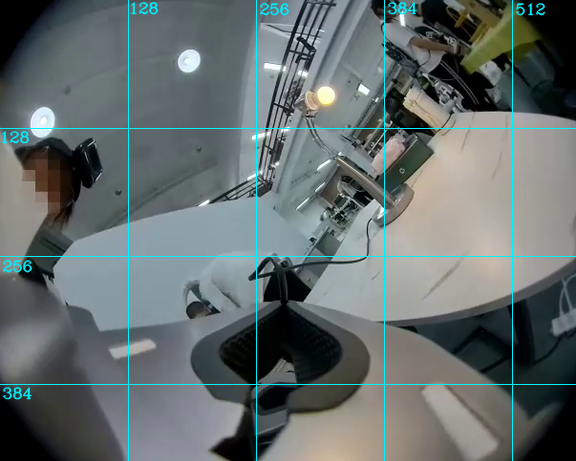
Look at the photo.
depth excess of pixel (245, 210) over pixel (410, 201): 203 centimeters
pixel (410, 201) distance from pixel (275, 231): 207 centimeters
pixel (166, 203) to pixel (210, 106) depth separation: 149 centimeters
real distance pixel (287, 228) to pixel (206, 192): 609 centimeters
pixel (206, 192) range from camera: 656 centimeters
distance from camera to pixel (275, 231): 231 centimeters
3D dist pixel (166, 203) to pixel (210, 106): 415 centimeters
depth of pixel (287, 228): 239 centimeters
